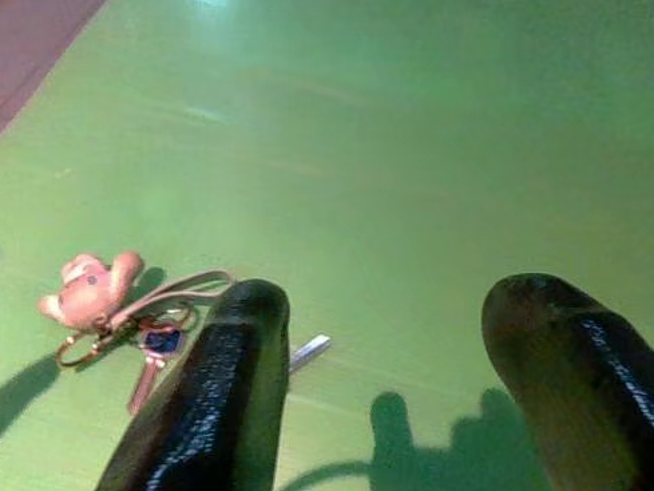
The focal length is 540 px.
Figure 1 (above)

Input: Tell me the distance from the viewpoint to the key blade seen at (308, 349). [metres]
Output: approx. 0.250 m
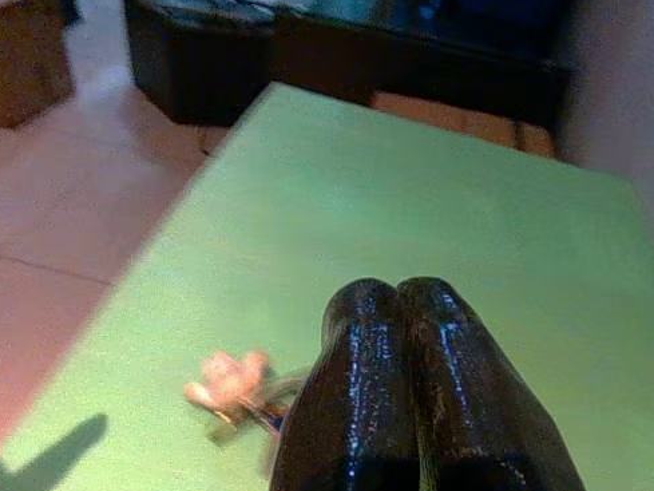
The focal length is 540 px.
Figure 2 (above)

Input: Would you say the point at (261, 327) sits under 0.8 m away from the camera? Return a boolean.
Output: true
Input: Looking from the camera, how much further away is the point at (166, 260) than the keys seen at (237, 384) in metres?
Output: approx. 0.093 m
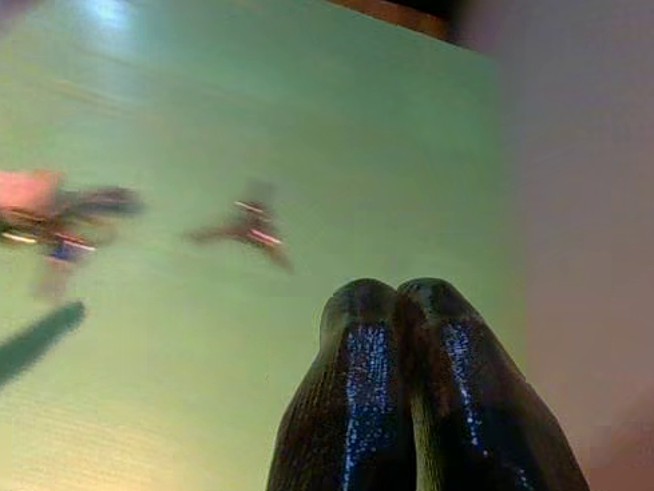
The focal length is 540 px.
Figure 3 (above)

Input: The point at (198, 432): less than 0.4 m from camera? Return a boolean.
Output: true
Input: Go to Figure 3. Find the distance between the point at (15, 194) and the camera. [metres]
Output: approx. 0.329 m
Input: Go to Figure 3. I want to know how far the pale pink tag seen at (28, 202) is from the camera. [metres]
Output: approx. 0.330 m
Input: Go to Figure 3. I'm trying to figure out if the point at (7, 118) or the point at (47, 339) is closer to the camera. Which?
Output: the point at (47, 339)
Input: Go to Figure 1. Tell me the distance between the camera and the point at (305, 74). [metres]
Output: approx. 0.362 m
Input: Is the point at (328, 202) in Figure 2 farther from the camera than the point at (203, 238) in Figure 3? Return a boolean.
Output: true
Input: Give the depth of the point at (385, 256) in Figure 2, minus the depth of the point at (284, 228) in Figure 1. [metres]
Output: 0.159 m
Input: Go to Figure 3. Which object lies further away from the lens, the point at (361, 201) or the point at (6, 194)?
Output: the point at (361, 201)
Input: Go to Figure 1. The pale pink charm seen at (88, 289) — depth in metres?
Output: approx. 0.249 m
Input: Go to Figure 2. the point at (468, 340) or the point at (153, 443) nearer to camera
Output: the point at (468, 340)
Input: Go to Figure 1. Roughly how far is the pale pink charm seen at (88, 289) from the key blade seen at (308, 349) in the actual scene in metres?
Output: approx. 0.102 m
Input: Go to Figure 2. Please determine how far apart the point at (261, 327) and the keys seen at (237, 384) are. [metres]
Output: approx. 0.058 m
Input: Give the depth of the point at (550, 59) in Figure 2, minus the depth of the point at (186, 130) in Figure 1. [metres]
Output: 0.596 m
